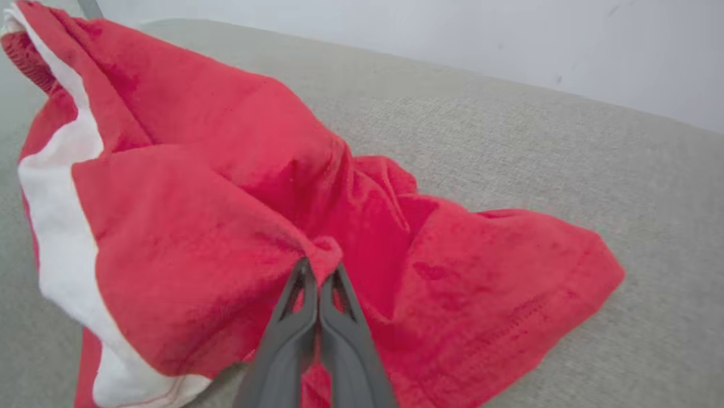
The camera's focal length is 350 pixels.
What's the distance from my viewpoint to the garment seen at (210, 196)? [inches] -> About 4.8 inches from the camera.
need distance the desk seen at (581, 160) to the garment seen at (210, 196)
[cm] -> Close to 21.5 centimetres.
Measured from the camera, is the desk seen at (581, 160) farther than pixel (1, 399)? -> Yes.
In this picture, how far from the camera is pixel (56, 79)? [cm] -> About 17.7 centimetres.
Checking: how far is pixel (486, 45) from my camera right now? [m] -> Roughly 0.528 metres.
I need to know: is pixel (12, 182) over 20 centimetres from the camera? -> Yes.
